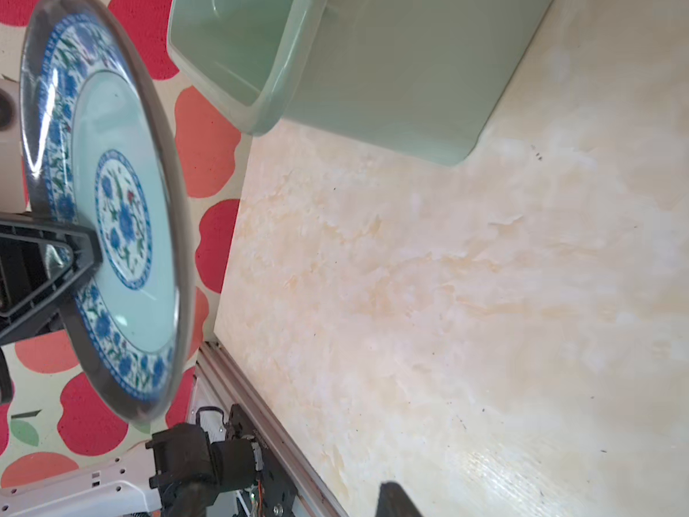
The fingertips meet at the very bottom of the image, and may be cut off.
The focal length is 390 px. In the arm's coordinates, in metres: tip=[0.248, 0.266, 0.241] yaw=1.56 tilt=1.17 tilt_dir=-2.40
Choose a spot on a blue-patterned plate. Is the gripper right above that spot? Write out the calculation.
Blue-patterned plate: pixel (105, 180)
Where the gripper would land: (638, 441)
Error right in the image ≈ -0.076 m
Error up in the image ≈ 0.106 m
Image right, in the arm's axes = (cos(yaw), sin(yaw)) = (cos(1.56), sin(1.56)) = (0.011, 1.000)
Image up, in the arm's axes = (-sin(yaw), cos(yaw)) = (-1.000, 0.011)
Move = error right * image right + error up * image up = -0.076 * (0.011, 1.000) + 0.106 * (-1.000, 0.011) = (-0.107, -0.075) m
Target = tip + move = (0.248, 0.266) + (-0.107, -0.075) = (0.141, 0.191) m
Length of the move = sqrt((-0.107)^2 + (-0.075)^2) = 0.131 m
Lined up (within 0.02 m)? 0.131 >= 0.02, so no
